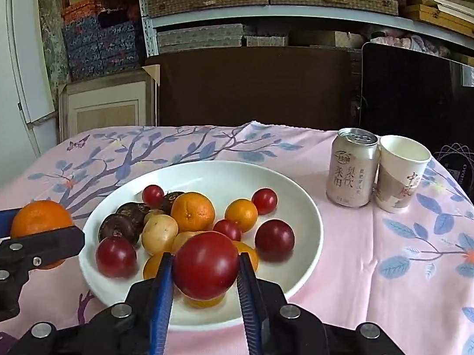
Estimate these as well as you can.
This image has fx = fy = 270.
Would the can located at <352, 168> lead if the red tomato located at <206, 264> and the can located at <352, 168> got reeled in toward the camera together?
no
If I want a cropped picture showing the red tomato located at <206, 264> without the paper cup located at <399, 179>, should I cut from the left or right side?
right
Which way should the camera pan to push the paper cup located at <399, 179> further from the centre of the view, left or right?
left
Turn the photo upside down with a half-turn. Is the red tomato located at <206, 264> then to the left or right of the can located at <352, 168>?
right
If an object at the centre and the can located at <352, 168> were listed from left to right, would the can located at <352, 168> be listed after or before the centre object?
after
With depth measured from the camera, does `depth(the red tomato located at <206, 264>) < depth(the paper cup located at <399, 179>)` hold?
yes
